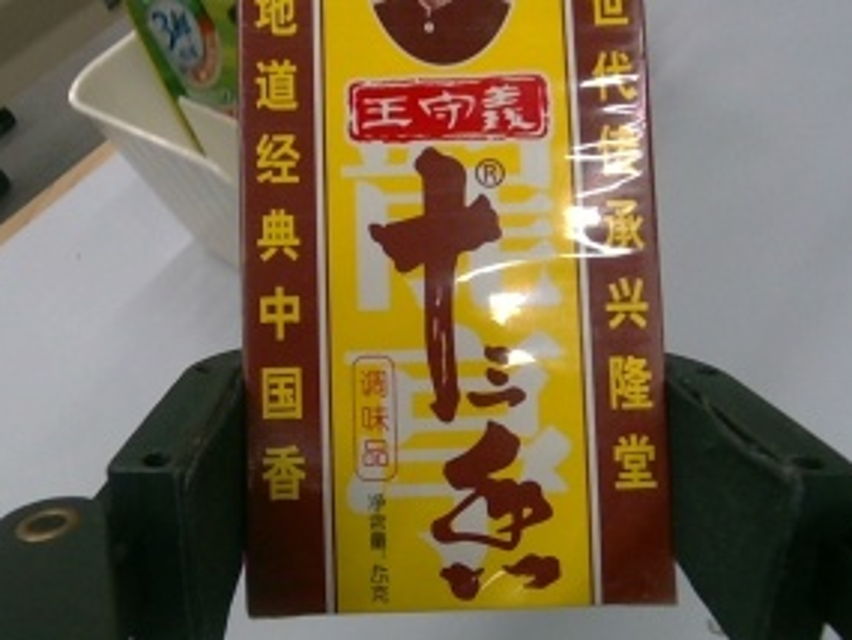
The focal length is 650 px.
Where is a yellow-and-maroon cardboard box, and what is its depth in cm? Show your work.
Position in the image: (461, 480)
Opposite edges: (247, 308), (659, 301)
Apparent span = sqrt((659 - 247)^2 + (308 - 301)^2) = 412 px
Actual span: about 5.2 cm
Distance from the camera = focal length * actual span / apparent span = 650 * 5.2 / 412 = 8.2 cm
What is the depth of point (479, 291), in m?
0.08
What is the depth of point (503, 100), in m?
0.08
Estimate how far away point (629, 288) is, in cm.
8.2
